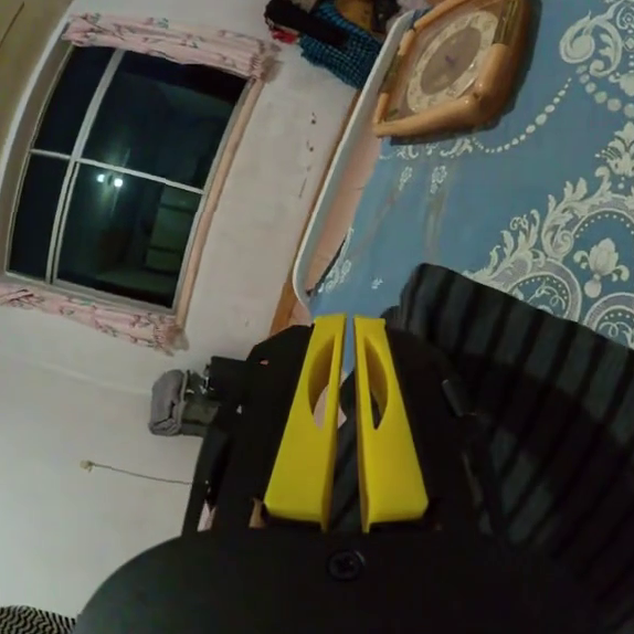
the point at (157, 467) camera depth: 2.22 metres
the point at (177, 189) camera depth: 2.82 metres
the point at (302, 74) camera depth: 2.45 metres
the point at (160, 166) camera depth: 2.70 metres
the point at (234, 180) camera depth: 2.67 metres
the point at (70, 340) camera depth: 2.64 metres
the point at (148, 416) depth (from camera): 2.76 metres
